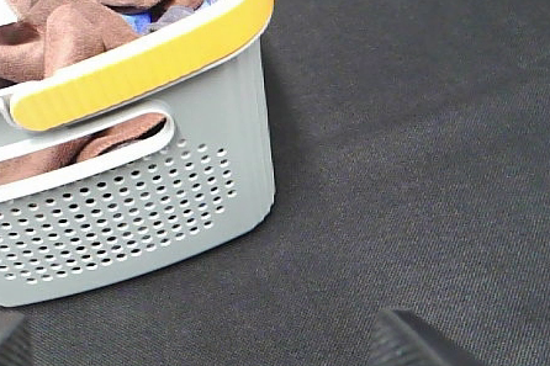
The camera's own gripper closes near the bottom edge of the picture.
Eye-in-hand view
Question: With depth held fixed, what translation aligns the gripper with the brown towel at 47,31? Roughly is fine.
Answer: 97 mm left, 30 mm up

Question: How far must the arm move sideways so the gripper is aligned with the grey basket at 115,216? Roughly is fine.
Answer: 48 mm left

Question: How deep is the grey basket at 115,216 relative to the fingertips, in the gripper's pointing direction? Roughly is fine.
Answer: roughly 243 mm

Question: How far should I advance the hand so its fingertips are level with the brown towel at 47,31? Roughly is fine.
Answer: roughly 320 mm

